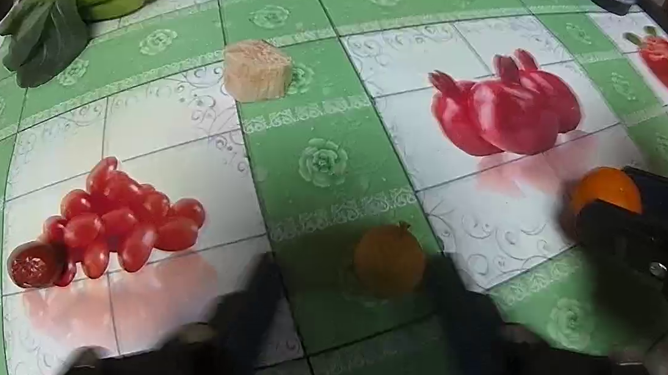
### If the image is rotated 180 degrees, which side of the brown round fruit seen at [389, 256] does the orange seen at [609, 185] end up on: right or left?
left

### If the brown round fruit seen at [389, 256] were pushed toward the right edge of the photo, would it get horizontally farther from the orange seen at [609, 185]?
no

